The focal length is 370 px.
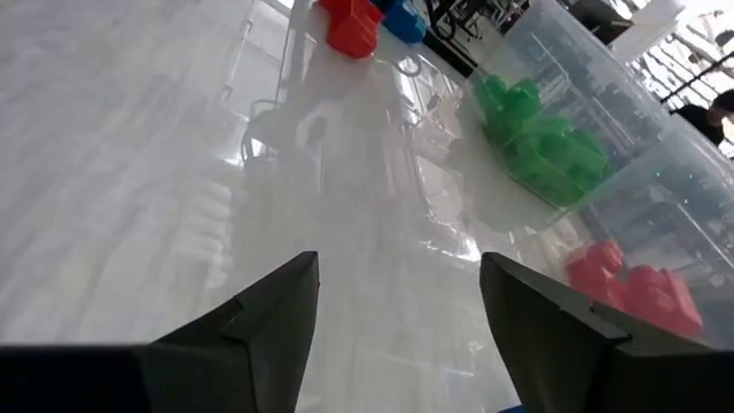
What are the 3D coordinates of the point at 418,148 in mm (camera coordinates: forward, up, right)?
(323, 51, 47)

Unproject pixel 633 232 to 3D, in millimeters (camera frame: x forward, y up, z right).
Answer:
(306, -20, 224)

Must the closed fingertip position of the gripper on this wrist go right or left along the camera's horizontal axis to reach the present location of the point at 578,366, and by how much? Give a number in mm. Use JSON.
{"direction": "right", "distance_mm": 28}

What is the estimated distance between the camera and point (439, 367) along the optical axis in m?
0.182

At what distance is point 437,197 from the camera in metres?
0.291

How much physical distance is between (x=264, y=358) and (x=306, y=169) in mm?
157

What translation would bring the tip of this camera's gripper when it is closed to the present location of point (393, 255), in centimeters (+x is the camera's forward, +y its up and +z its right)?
(10.4, -0.9, 0.7)

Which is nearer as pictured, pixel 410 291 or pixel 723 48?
pixel 410 291

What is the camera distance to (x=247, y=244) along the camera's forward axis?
0.155m

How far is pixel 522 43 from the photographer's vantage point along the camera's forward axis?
479 millimetres

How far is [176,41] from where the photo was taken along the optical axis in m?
0.206

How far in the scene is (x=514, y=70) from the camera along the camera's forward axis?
0.481 meters

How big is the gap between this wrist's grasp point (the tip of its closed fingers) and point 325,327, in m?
0.061

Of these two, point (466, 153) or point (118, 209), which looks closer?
point (118, 209)

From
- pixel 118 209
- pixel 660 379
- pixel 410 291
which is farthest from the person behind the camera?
pixel 410 291

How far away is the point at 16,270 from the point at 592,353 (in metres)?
0.141

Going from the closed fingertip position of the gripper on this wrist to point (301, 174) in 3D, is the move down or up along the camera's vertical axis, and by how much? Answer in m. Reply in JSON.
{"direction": "up", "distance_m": 0.036}

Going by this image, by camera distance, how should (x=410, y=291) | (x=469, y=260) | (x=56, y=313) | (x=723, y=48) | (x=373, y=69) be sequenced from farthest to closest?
(x=723, y=48) > (x=373, y=69) > (x=469, y=260) > (x=410, y=291) > (x=56, y=313)

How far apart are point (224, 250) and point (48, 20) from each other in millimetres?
129

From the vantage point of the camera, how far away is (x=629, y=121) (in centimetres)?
34.8

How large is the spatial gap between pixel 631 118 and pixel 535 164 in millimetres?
101

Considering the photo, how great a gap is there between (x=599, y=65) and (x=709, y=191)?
0.534 ft

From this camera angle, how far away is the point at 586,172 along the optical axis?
16.89 inches

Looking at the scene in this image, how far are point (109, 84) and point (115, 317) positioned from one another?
10.6cm

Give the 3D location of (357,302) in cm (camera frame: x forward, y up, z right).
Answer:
(17.4, -4.4, -0.3)

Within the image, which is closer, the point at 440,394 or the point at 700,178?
the point at 440,394

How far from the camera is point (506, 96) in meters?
0.474
